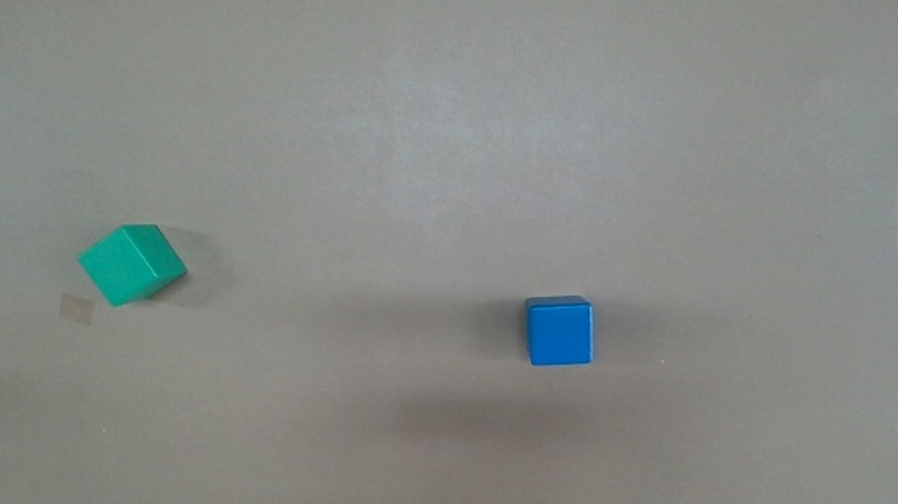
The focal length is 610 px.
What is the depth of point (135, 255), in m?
0.485
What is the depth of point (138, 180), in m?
0.522
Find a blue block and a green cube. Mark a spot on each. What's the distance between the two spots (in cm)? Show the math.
Blue block: at (558, 323), depth ≈ 49.2 cm
Green cube: at (135, 263), depth ≈ 48.7 cm
Gap in the image plane ≈ 34.3 cm
Depth gap = 49.2 - 48.7 = 0.5 cm
Total distance = √(gap in the image plane² + depth gap²) = √(34.3² + 0.5²) = 34.3 cm
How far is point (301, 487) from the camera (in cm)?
57.8
